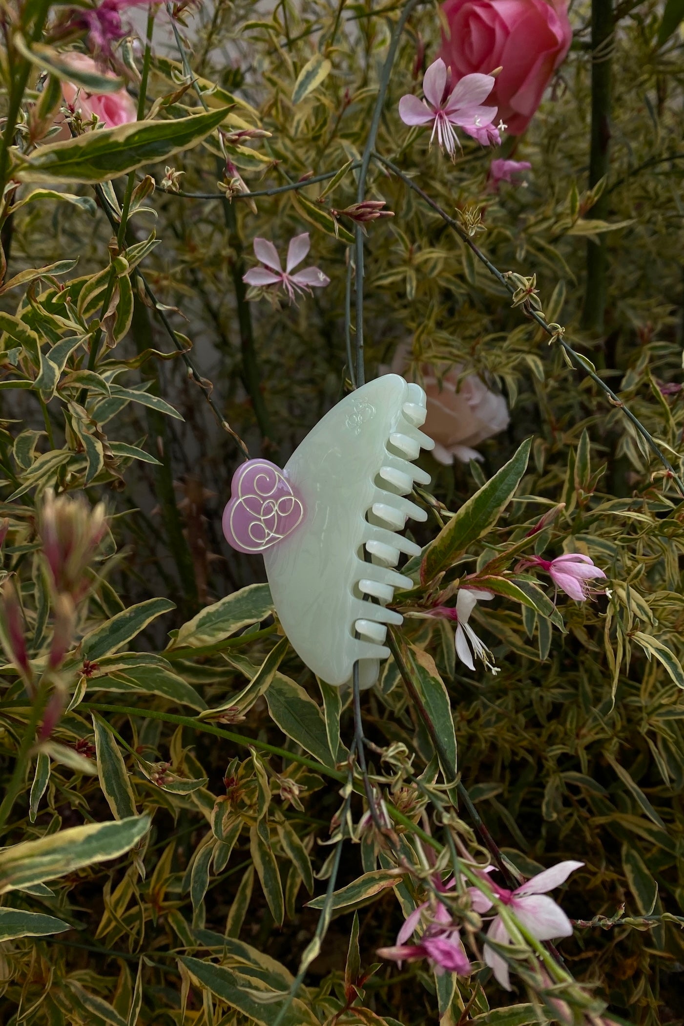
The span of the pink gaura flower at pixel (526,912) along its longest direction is 4 centimeters.
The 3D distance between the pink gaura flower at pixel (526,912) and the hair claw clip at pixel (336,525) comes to 13 centimeters.
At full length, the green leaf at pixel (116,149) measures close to 6 centimeters.
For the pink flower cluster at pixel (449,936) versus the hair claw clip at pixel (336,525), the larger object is the hair claw clip.
